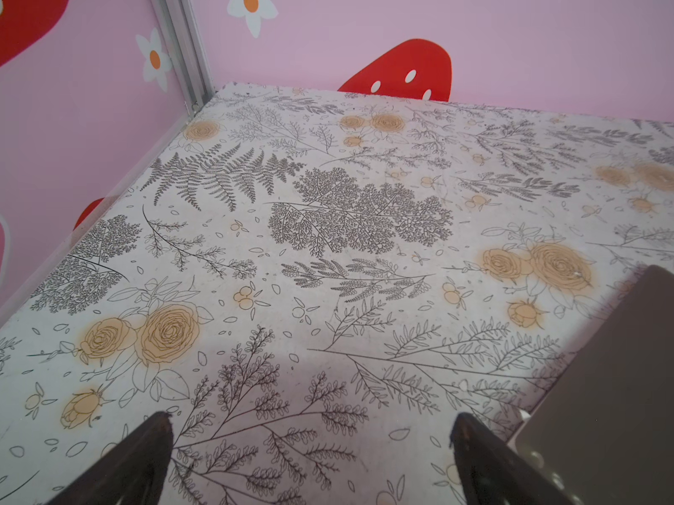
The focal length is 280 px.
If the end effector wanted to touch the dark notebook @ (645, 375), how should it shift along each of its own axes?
right by 6.8 in / down by 1.2 in / forward by 1.8 in
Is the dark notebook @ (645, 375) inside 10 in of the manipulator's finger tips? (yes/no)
yes
